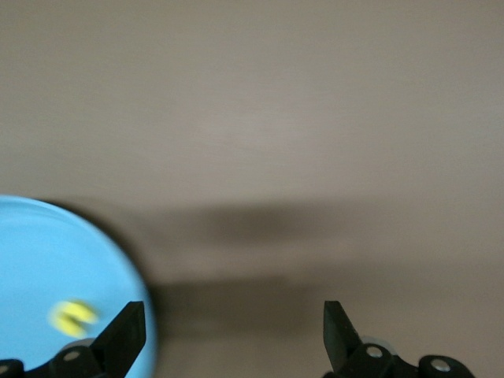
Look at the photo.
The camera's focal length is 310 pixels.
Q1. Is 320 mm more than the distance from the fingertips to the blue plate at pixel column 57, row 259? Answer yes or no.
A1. yes

